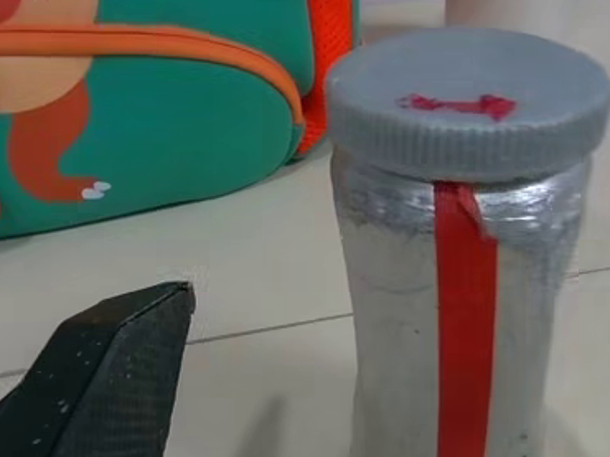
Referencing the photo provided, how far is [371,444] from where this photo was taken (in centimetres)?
13.8

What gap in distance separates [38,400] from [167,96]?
0.21 metres

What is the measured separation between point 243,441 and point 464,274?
9.8cm

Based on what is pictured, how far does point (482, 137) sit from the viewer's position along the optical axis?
8.7 cm

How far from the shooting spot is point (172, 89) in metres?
0.27

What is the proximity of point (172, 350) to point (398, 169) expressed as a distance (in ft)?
0.13

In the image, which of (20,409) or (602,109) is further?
(602,109)

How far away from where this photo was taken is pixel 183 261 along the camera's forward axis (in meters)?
0.25

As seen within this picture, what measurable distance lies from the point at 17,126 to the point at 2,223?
0.136 feet

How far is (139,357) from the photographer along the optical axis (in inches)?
3.16

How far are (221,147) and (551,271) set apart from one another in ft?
0.65

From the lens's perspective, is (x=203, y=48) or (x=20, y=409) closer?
(x=20, y=409)

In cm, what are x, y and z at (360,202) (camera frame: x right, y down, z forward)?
(0.8, -0.4, 10.0)

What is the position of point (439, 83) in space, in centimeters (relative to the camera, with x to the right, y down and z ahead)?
(2.1, -2.3, 10.1)

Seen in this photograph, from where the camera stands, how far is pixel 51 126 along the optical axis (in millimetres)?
261

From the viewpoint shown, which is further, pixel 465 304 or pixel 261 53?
pixel 261 53

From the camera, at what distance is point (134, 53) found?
0.26 metres

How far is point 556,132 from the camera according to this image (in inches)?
3.48

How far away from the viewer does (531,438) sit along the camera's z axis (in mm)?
130

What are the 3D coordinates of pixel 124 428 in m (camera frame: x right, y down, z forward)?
(-0.020, 0.023, 0.074)

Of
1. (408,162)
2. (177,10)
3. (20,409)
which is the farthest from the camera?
(177,10)

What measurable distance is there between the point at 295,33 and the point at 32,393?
0.751 feet

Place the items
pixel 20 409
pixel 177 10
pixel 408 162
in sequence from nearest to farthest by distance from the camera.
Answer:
pixel 20 409, pixel 408 162, pixel 177 10
